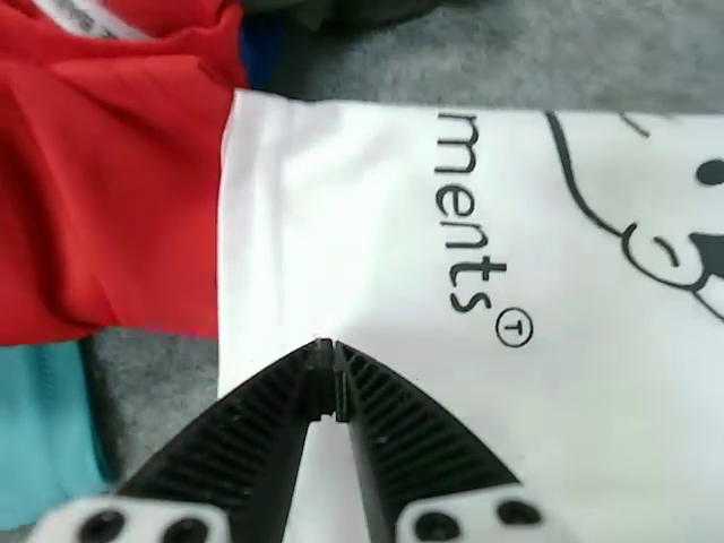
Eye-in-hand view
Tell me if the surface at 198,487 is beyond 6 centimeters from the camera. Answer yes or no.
Yes.
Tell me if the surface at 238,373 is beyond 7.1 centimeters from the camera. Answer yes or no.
Yes.
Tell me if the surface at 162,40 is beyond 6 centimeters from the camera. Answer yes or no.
Yes.
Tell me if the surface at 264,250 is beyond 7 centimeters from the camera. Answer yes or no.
Yes.
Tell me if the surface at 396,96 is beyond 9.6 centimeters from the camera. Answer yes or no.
Yes.
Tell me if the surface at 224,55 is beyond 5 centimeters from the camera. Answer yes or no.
Yes.
